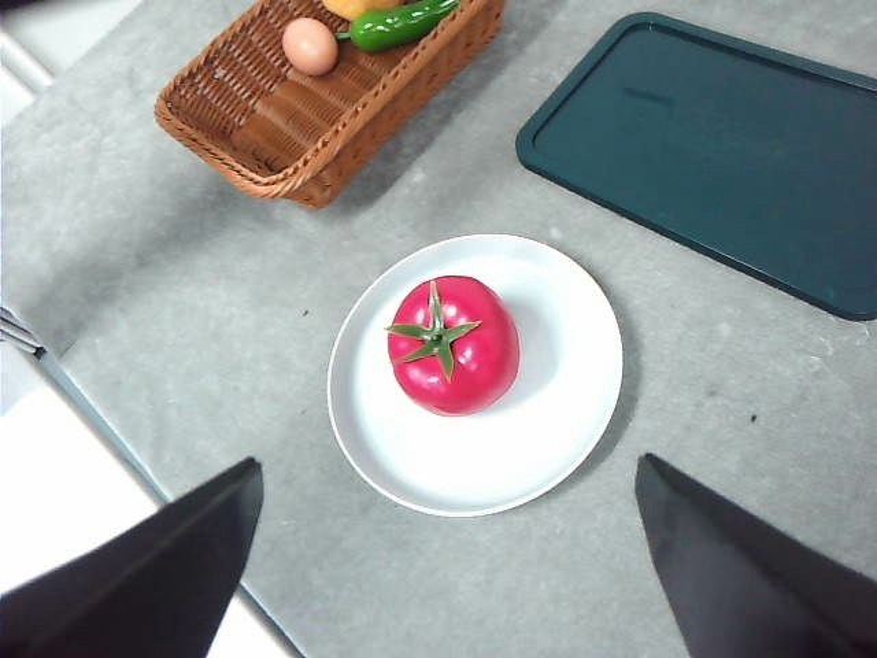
Is the plate seen at column 563, row 411 on the gripper's right or left side? -> Easy: right.
How far is the plate seen at column 563, row 411 in front of your fingers, counting only the direction they point? -> Around 21.7 centimeters to go.
